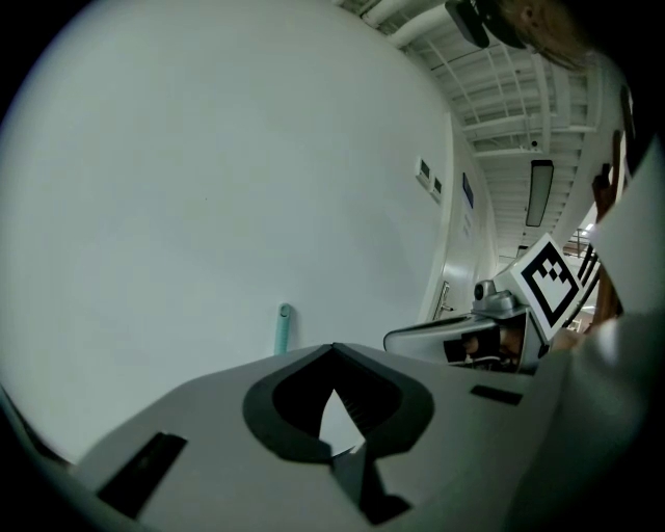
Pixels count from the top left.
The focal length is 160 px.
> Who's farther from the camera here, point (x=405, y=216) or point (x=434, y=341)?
Point (x=405, y=216).
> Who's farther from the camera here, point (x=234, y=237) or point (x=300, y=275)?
Point (x=300, y=275).
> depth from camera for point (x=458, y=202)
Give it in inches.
28 in.
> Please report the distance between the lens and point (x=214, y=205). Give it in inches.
8 in.
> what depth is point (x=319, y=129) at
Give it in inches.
10 in.
